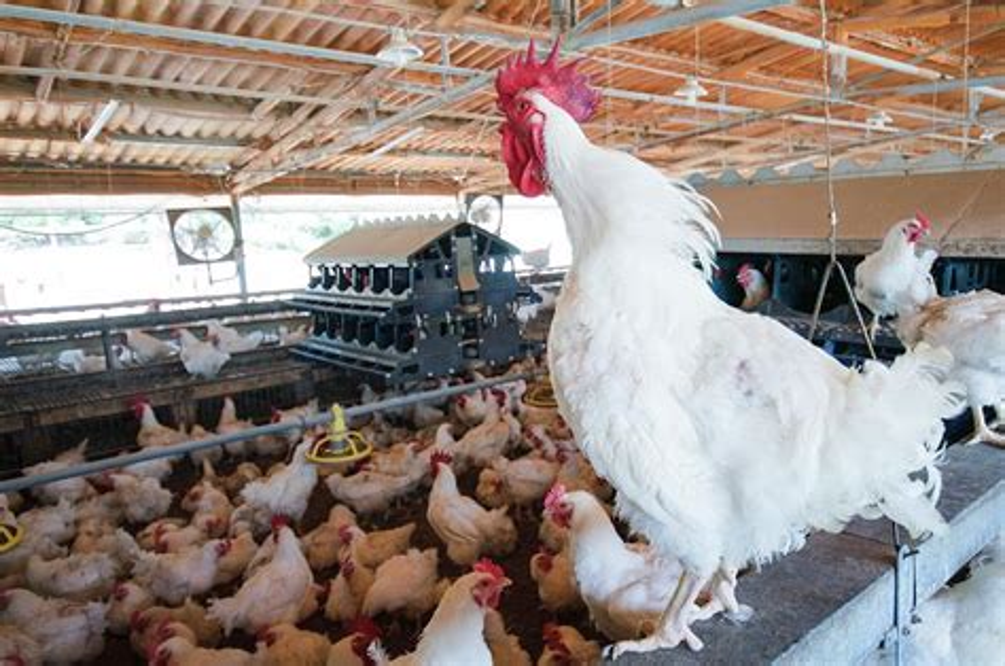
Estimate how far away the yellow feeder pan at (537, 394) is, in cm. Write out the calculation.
Opposite edges: (522, 400), (555, 401)
Physical span ≈ 26.4 cm
Span in pixels = √((555 − 522)² + (401 − 400)²) = 33 px
Focal length ≈ 620 px
Distance from the camera = focal length × physical span / span in pixels = 620 × 26.4 / 33 = 496.0 cm
